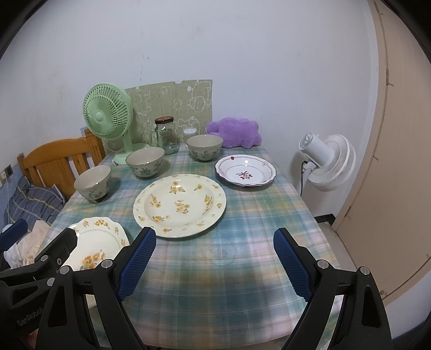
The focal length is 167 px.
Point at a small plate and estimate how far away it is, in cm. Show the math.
Pixel: (246, 170)
Edges: (215, 170), (276, 170)
Span in the image = 276 - 215 = 61 px
Actual span ≈ 17.5 cm
Depth = focal length * actual span / span in the image = 167 * 17.5 / 61 = 47.9 cm
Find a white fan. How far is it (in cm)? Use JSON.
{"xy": [327, 161], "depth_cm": 59.8}
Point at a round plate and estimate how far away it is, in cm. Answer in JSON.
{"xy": [180, 205], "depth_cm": 38.0}
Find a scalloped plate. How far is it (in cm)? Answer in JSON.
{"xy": [97, 245], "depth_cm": 26.7}
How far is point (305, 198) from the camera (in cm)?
101.1
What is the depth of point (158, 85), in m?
0.573
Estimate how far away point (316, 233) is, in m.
0.302
